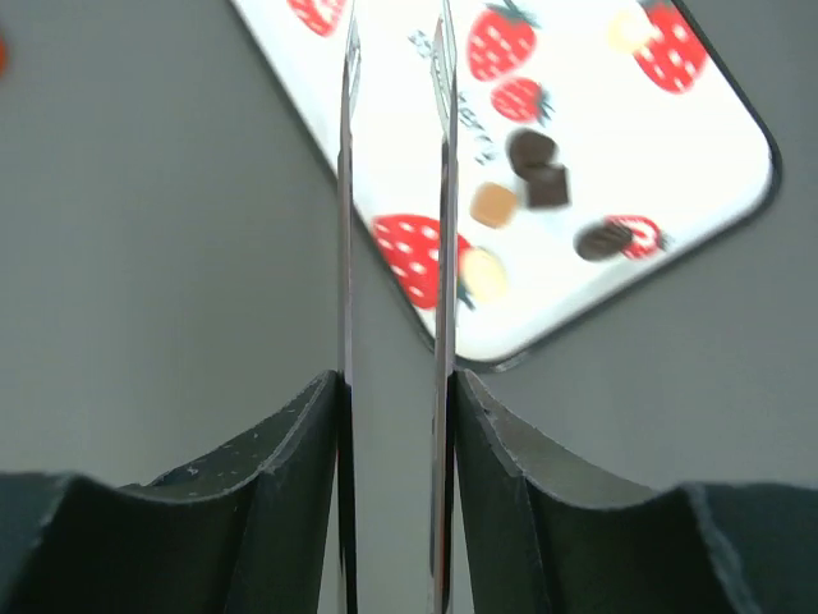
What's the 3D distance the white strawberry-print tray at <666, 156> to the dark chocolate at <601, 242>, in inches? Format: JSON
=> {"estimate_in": 3.1}
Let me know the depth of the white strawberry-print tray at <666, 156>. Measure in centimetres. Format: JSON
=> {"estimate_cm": 33.7}
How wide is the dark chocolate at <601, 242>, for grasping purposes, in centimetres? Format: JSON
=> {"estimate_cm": 2.3}
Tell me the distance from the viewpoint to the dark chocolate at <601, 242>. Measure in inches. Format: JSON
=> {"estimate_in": 12.9}
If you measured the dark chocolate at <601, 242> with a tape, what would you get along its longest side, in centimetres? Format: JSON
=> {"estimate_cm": 3.7}
